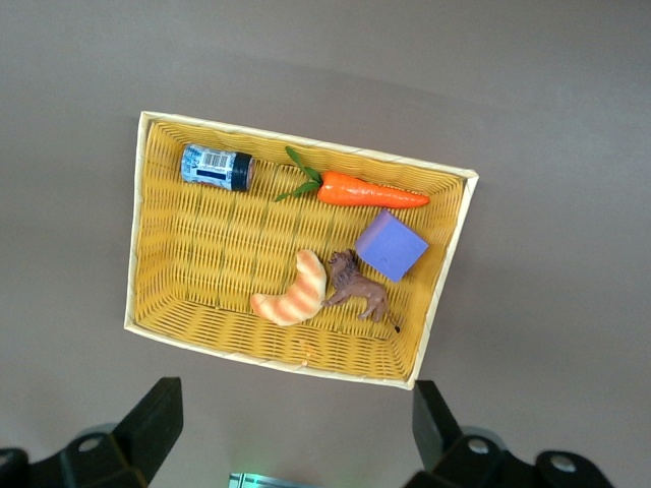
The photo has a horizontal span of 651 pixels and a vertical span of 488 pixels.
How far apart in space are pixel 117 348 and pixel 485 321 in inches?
21.10

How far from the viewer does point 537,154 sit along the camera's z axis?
0.50 metres

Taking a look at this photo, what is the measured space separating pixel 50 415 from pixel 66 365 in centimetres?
9.6

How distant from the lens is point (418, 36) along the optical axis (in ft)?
1.53

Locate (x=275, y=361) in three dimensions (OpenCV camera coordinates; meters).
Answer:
(-0.068, 0.149, 0.505)

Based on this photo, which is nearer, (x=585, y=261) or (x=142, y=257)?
(x=142, y=257)

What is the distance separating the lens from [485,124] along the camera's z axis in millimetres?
490

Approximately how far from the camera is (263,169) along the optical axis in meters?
0.51

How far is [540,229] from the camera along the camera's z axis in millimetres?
519

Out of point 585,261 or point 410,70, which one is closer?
point 410,70

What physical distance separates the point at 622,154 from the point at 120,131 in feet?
2.10

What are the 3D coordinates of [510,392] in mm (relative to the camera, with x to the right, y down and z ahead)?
(269, 218, 577)

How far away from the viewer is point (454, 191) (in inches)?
18.53

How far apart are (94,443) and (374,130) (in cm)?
45.4

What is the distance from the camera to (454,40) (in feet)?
1.53

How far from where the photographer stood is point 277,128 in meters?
0.50

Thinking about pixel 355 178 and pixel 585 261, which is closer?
pixel 355 178

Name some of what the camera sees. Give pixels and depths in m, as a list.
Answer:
- yellow basket [163, 254]: 0.529 m
- croissant [293, 293]: 0.524 m
- carrot [366, 190]: 0.484 m
- small dark jar [216, 167]: 0.461 m
- toy lion [359, 287]: 0.516 m
- purple block [392, 244]: 0.474 m
